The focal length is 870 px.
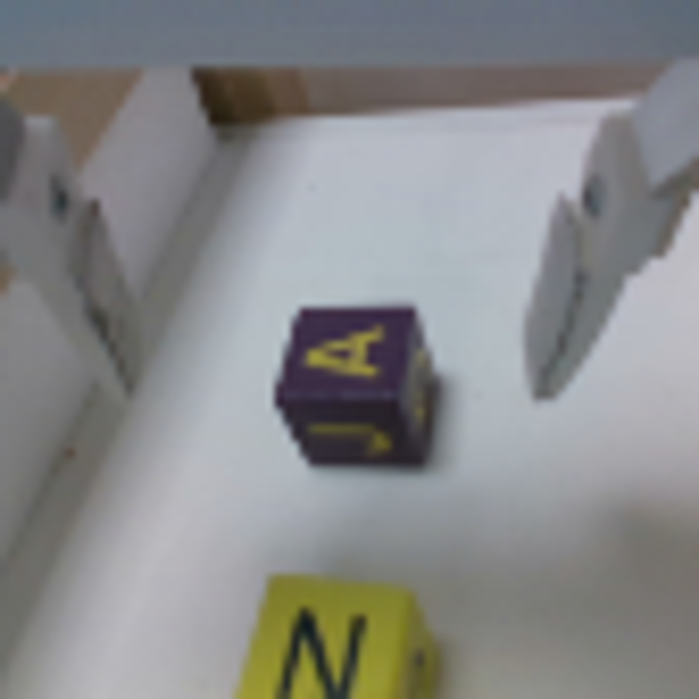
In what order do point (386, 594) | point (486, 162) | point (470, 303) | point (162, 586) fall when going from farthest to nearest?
point (486, 162)
point (470, 303)
point (162, 586)
point (386, 594)

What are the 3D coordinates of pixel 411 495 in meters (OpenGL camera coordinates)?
(0.015, -0.040, -0.242)

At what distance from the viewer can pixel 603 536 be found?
0.723ft

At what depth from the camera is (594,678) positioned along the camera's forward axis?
0.197 m

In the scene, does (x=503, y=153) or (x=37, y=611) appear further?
(x=503, y=153)

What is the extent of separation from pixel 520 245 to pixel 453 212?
0.031m

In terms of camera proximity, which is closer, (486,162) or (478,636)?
(478,636)

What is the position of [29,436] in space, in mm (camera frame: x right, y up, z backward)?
(-98, -26, -262)

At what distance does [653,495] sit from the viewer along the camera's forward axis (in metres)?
0.224

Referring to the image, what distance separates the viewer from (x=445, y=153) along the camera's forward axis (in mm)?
337

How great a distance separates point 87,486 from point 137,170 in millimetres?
116

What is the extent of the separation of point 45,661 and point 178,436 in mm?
74

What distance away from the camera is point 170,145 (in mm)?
335

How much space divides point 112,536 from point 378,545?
7.9cm

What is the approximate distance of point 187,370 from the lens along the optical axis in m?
0.292

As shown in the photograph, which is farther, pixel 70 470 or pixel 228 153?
pixel 228 153

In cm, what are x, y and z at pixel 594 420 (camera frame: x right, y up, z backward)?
(6.6, -1.9, -24.3)

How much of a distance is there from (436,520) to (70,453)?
0.120 m

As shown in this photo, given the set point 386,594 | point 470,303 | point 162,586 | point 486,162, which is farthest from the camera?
point 486,162

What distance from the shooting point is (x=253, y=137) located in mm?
371

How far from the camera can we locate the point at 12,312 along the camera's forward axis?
0.253 metres

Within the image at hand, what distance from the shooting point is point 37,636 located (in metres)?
0.237
